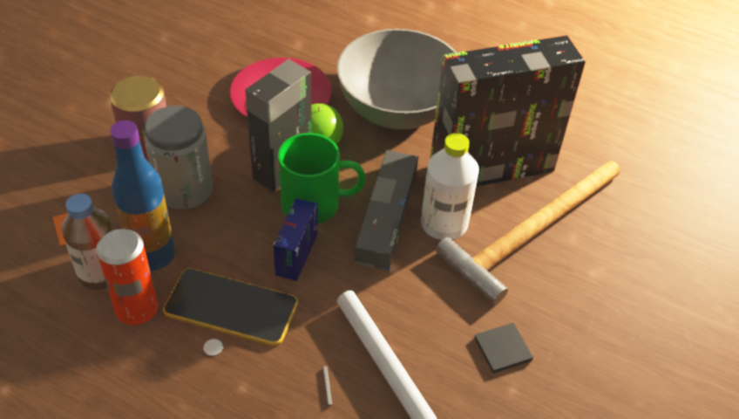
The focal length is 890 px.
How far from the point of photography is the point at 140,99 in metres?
1.24

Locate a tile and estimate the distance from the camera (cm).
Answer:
(503,347), 111.3 cm

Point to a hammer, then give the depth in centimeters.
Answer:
(519, 235), 121.4 centimeters

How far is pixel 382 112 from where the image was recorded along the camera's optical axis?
4.243ft

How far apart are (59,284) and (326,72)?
55.0cm

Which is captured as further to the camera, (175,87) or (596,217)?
(175,87)

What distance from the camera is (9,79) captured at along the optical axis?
4.640ft

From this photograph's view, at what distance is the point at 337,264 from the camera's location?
3.935ft

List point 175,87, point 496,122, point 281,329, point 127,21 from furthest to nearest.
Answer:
point 127,21 > point 175,87 > point 496,122 > point 281,329

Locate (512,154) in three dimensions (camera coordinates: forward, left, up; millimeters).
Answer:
(1271, -205, 78)

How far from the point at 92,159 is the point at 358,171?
0.41 m

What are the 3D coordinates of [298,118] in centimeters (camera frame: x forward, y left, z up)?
(122.9, 9.8, 12.6)

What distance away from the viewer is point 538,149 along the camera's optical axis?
127.9 cm

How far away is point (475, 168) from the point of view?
3.819 feet

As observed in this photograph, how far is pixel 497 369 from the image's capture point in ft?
3.59

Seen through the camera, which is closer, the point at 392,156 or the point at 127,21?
the point at 392,156

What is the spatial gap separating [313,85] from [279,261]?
0.38 m

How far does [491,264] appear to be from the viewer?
1.19 meters

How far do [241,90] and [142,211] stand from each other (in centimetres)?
37.3

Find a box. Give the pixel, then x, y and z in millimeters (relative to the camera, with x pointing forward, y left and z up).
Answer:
(276, 117), at (1184, 124, 123)
